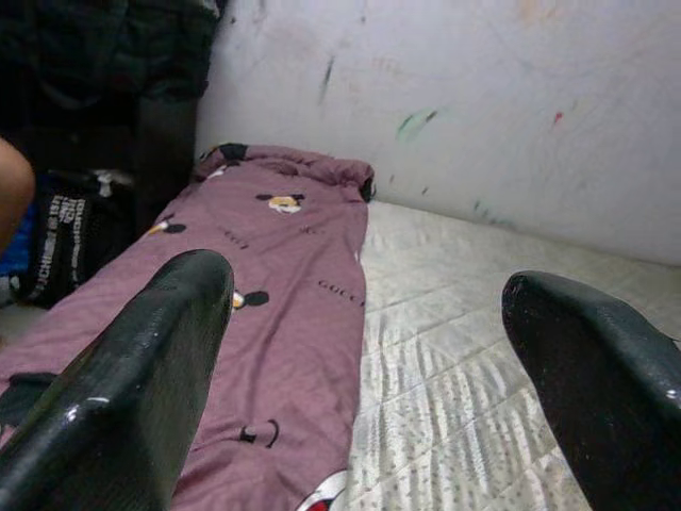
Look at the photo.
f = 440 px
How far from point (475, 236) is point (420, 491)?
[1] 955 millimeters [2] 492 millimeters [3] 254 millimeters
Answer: [1] 955 millimeters
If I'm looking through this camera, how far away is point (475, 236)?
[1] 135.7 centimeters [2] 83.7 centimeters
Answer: [1] 135.7 centimeters
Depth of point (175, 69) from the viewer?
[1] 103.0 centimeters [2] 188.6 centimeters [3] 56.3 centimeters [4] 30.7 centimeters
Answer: [1] 103.0 centimeters
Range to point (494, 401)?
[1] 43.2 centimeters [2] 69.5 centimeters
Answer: [2] 69.5 centimeters
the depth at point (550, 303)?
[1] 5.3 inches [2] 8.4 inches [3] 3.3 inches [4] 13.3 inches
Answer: [3] 3.3 inches
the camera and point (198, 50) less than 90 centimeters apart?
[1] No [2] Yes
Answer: [1] No
